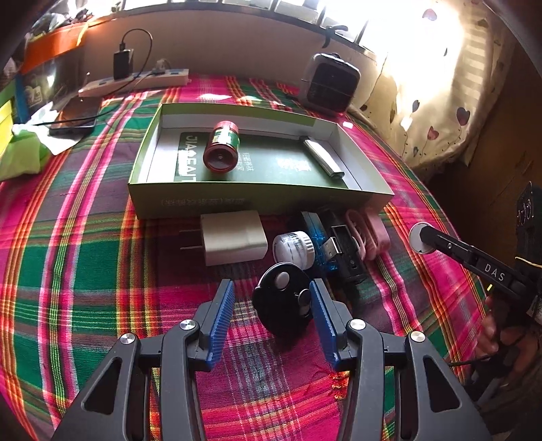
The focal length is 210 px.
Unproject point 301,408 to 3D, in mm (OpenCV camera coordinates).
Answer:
(19, 107, 91)

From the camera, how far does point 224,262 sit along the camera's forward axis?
0.425ft

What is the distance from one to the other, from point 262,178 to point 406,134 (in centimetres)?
57.2

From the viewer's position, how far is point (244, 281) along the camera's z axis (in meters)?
0.13

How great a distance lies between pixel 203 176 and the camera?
0.18 m

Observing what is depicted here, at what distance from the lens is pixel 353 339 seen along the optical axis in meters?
0.07

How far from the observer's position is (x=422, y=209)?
0.906 ft

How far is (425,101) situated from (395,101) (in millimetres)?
109

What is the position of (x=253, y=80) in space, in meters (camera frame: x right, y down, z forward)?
(-0.043, -0.395, 0.447)

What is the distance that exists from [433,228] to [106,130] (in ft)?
1.33

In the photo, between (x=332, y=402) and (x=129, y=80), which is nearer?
(x=332, y=402)

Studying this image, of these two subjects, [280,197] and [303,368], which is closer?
[303,368]

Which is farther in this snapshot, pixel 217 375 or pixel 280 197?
pixel 280 197

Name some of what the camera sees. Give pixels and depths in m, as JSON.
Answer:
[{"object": "shallow rectangular cardboard box", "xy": [216, 200], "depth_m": 0.140}]

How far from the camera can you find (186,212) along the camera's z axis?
5.60 inches

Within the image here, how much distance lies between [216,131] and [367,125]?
480mm

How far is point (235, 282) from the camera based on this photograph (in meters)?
0.13

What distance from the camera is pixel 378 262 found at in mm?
178
